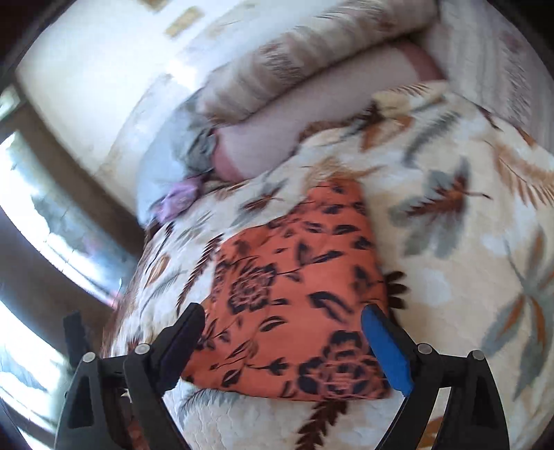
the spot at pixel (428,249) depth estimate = 19.8 cm.
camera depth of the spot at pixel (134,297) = 59.2 cm.
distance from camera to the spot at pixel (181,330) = 8.4 cm.
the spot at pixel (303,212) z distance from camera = 29.0 cm.
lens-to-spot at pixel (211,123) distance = 51.3 cm.
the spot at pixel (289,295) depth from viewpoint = 21.1 cm.
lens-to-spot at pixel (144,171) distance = 86.1 cm.
